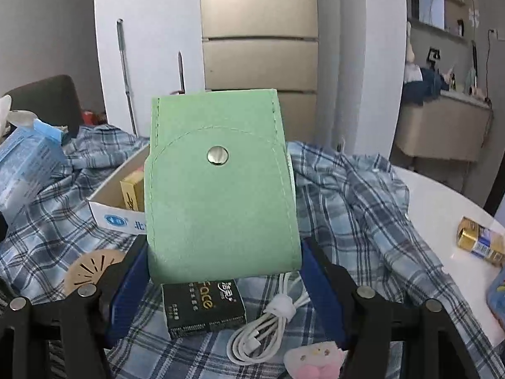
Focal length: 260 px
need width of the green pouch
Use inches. 2.7
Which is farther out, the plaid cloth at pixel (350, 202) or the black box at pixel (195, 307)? plaid cloth
